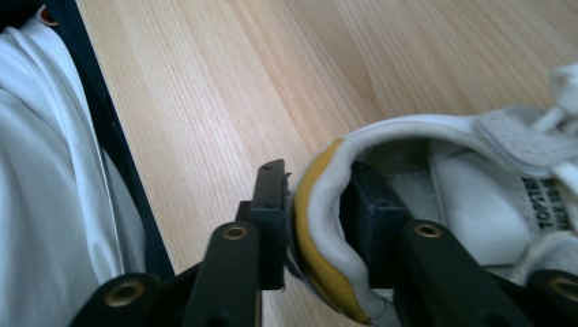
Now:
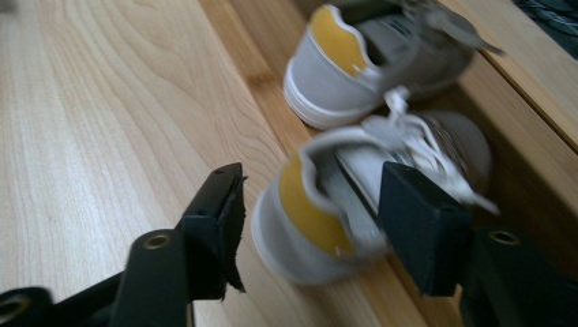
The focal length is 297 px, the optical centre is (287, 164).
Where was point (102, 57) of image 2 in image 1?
out of view
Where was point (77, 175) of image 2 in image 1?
out of view
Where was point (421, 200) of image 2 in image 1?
on the gripper
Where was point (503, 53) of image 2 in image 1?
out of view
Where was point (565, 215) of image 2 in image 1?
out of view
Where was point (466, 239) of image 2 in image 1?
on the gripper
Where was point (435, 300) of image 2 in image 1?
out of view
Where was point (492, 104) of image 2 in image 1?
out of view
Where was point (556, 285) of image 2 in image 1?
on the gripper
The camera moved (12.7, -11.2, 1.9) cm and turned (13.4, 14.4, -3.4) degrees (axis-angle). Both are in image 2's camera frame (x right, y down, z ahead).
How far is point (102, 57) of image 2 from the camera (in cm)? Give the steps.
Match in image 1: out of view, so can't triangulate
Estimated depth ≈ 22.0 cm
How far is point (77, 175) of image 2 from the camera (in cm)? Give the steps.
Match in image 1: out of view, so can't triangulate
Estimated depth ≈ 18.2 cm
